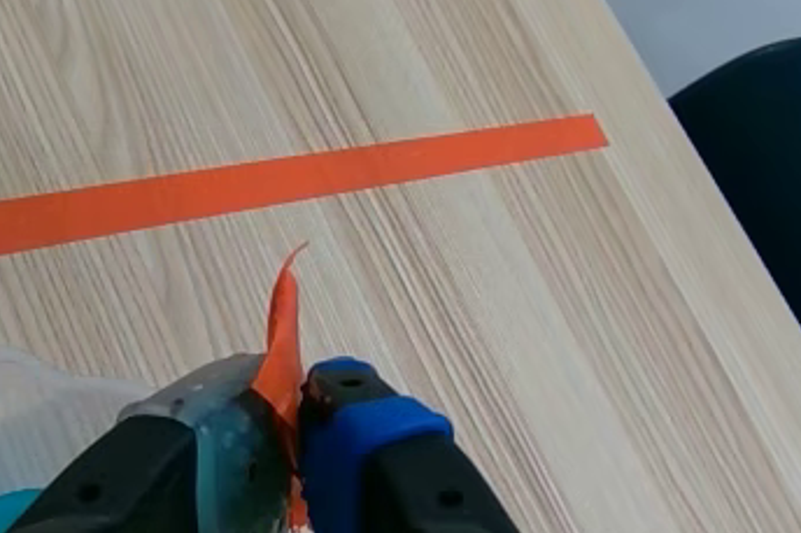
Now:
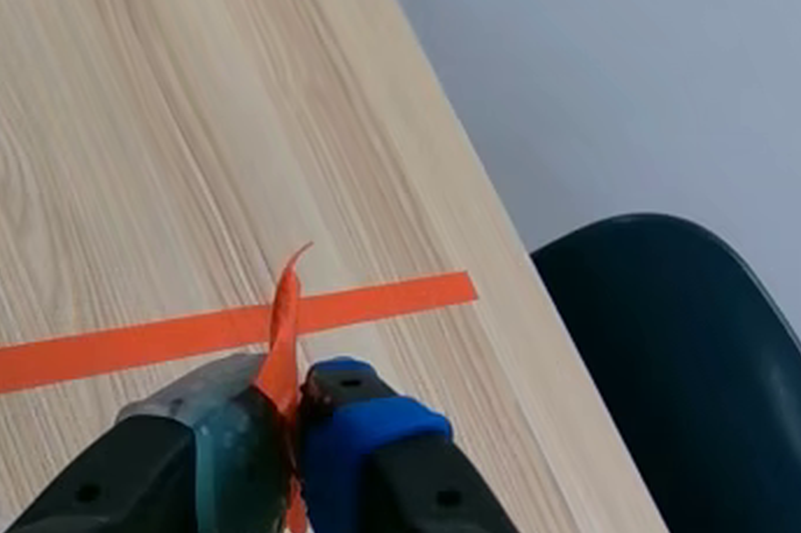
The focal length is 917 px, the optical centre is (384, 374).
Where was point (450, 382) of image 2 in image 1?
[581, 238]
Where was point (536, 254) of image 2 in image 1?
[679, 94]
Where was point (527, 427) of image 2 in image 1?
[676, 290]
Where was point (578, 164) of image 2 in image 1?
[697, 37]
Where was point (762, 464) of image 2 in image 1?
out of view
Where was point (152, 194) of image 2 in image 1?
[215, 21]
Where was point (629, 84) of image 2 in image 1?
out of view
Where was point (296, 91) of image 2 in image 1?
out of view
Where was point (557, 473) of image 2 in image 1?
[715, 344]
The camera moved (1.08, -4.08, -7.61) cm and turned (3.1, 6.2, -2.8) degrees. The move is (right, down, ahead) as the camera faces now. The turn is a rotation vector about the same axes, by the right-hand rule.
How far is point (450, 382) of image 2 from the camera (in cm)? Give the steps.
In image 1: (581, 238)
Lens distortion: small
With the camera's turn undone = (581, 238) rotated by (-3.1, -6.2, 2.8) degrees = (483, 297)
Disparity in y = 297 - 382 = -85 px
Pixels from centre = 297 - 374 = -77 px
Depth = (focal length * move down - pixels from centre * move ahead) / disparity = (917 * (-4.08) - (-77) * (-7.61)) / (-85) = (-3741.36 - 585.97) / (-85) = -4327.33 / (-85) = 50.9 cm
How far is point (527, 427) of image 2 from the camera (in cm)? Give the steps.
In image 1: (676, 290)
Lens distortion: small
With the camera's turn undone = (676, 290) rotated by (-3.1, -6.2, 2.8) degrees = (572, 353)
Disparity in y = 353 - 427 = -74 px
Pixels from centre = 353 - 374 = -21 px
Depth = (focal length * move down - pixels from centre * move ahead) / disparity = (917 * (-4.08) - (-21) * (-7.61)) / (-74) = (-3741.36 - 159.81) / (-74) = -3901.17 / (-74) = 52.7 cm
